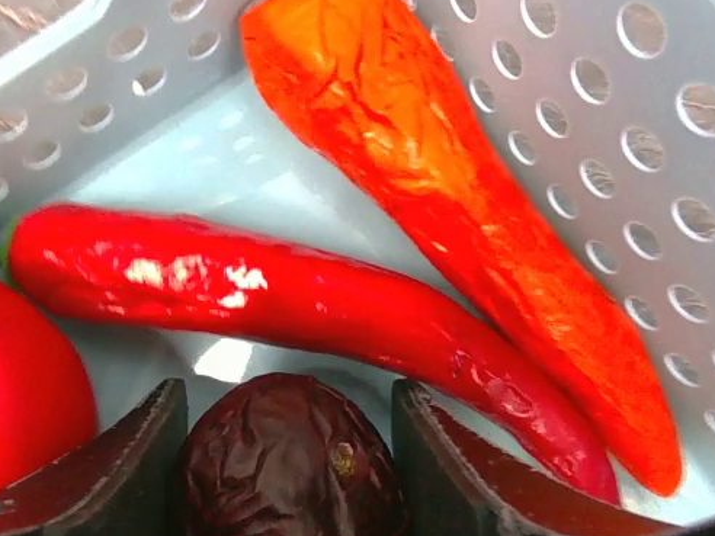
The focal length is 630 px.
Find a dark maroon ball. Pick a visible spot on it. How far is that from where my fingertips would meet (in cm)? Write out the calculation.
Where the fingertips would meet: pixel (292, 391), depth ≈ 15.0 cm
Dark maroon ball: pixel (287, 498), depth ≈ 9.9 cm
Forward = object depth - fingertip depth = 9.9 - 15.0 = -5.1 cm
Right of the fingertips ≈ 0.0 cm
Down from the fingertips ≈ 1.1 cm
Straight-line distance = √(forward² + right² + down²) = √((-5.1)² + 0.0² + 1.1²) = 5.2 cm
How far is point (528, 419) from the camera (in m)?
0.13
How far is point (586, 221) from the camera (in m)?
0.13
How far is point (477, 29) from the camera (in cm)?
12.8
